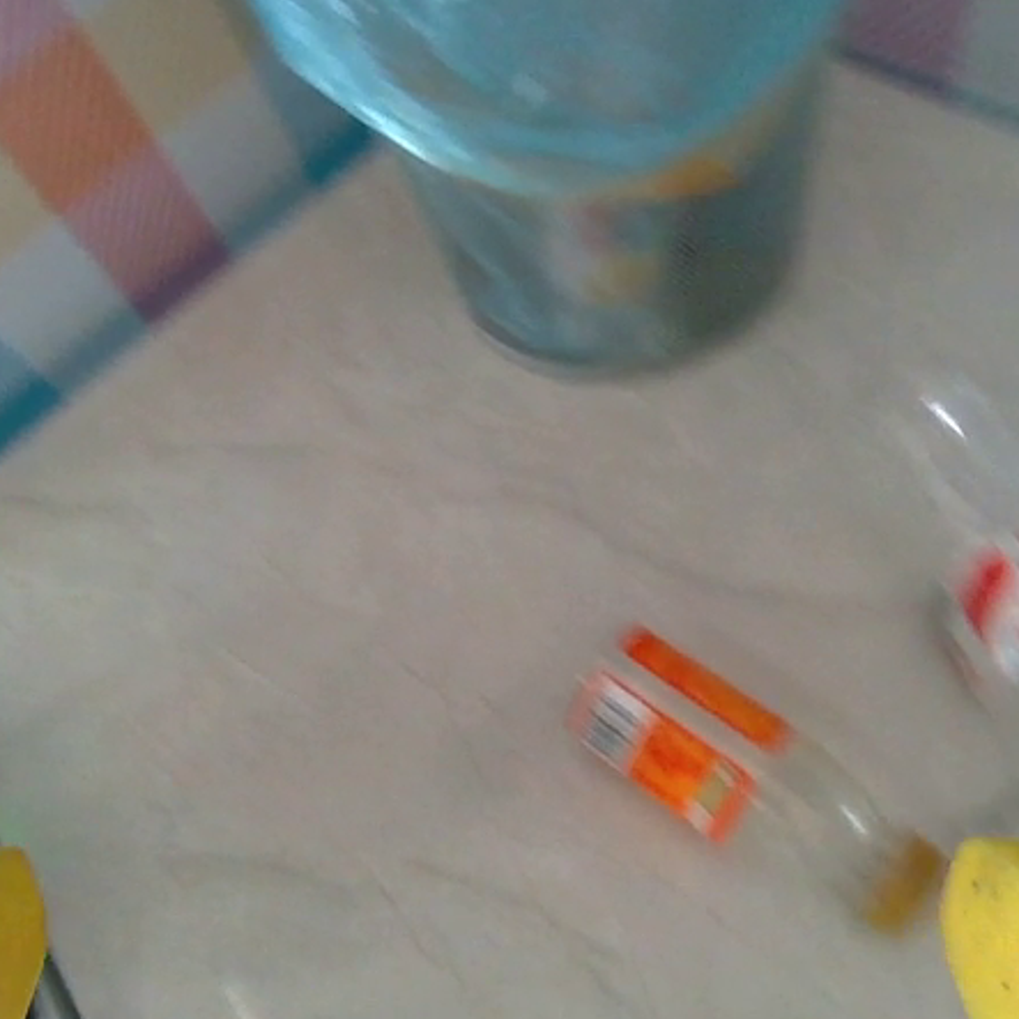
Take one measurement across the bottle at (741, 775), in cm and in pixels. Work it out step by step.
True span ≈ 14.7 cm
Opposite edges: (596, 668), (918, 906)
Apparent span = √((918 − 596)² + (906 − 668)²) = 400 px
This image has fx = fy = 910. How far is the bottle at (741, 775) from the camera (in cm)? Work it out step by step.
Distance from the camera = focal length × true span ÷ apparent span = 910 × 14.7 ÷ 400 = 33.4 cm
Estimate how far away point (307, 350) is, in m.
0.599
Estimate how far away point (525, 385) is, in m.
0.538
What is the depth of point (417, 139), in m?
0.361
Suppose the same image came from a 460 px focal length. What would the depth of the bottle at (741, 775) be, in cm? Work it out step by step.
Distance from the camera = focal length × true span ÷ apparent span = 460 × 14.7 ÷ 400 = 16.9 cm
